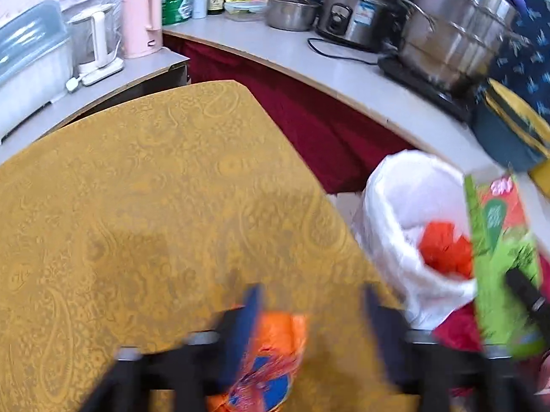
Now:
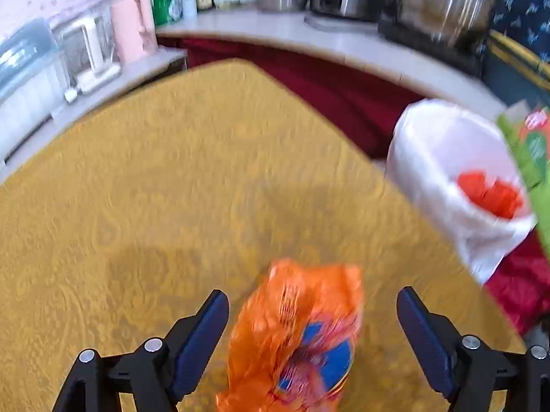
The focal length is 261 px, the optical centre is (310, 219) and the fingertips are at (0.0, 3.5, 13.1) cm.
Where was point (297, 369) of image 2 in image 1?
[245, 391]
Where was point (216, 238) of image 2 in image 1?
[189, 271]
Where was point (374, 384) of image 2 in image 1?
[307, 410]
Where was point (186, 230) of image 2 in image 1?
[164, 259]
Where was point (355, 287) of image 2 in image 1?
[300, 333]
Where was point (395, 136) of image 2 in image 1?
[367, 189]
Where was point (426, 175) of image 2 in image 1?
[387, 231]
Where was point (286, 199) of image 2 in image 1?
[255, 240]
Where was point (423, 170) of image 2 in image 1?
[385, 228]
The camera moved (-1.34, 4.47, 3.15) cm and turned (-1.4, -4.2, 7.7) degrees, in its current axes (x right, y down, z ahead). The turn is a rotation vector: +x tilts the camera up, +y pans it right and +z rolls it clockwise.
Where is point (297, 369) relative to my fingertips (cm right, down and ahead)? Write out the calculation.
In image 1: (245, 391)
Lens distortion: too large to triangulate
Estimated depth ≈ 12.7 cm
Right of the camera ≈ -0.7 cm
Down from the camera ≈ 8.3 cm
From the fingertips = (right, down, depth) - fingertips = (-0.7, 8.3, 12.7) - (0.0, 3.5, 13.1) = (-0.7, 4.8, -0.4) cm
Is that point where the fingertips would close? no
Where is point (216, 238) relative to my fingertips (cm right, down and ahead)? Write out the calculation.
In image 1: (189, 271)
Lens distortion: too large to triangulate
Estimated depth ≈ 22.4 cm
Right of the camera ≈ -8.5 cm
Down from the camera ≈ 1.7 cm
From the fingertips = (right, down, depth) - fingertips = (-8.5, 1.7, 22.4) - (0.0, 3.5, 13.1) = (-8.5, -1.8, 9.3) cm
Is that point where the fingertips would close? no
